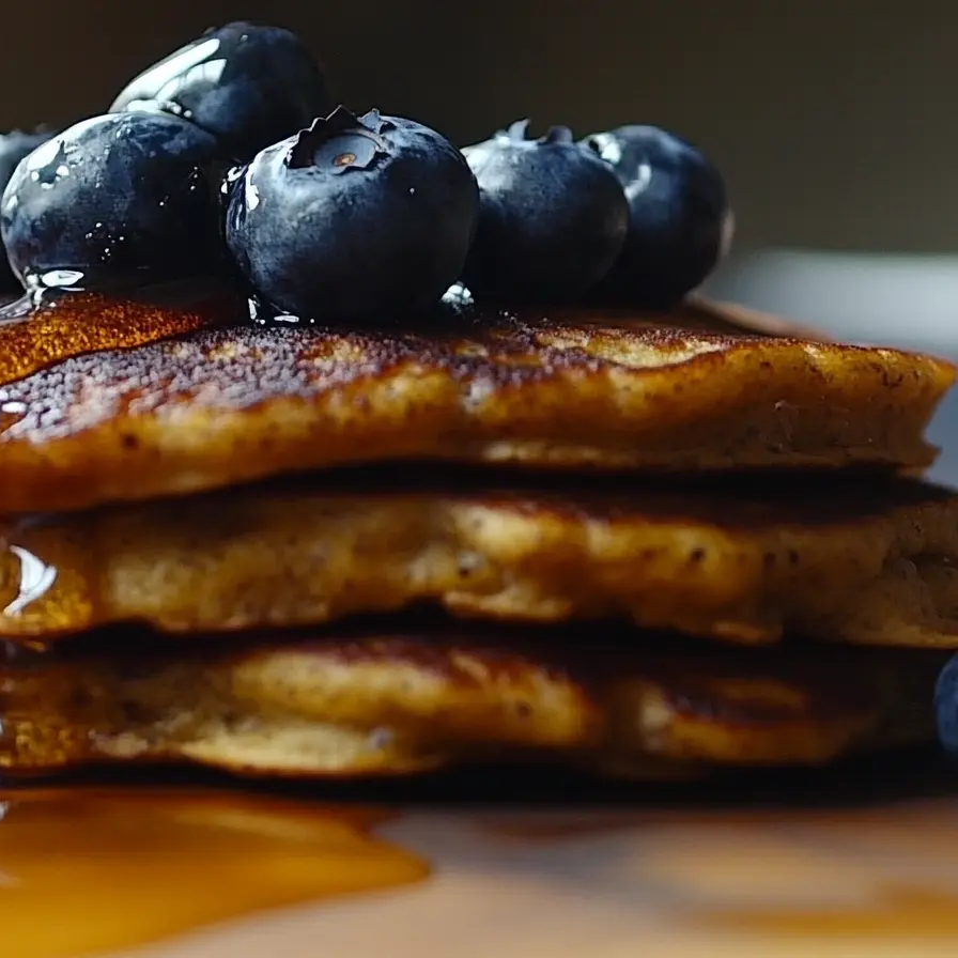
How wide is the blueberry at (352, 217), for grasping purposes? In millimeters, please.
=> 17 millimeters
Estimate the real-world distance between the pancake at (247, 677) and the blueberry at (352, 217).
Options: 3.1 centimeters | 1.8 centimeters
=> 3.1 centimeters
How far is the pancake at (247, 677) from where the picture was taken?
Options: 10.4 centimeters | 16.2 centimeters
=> 16.2 centimeters
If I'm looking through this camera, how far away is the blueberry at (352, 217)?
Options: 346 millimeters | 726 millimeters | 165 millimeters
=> 165 millimeters
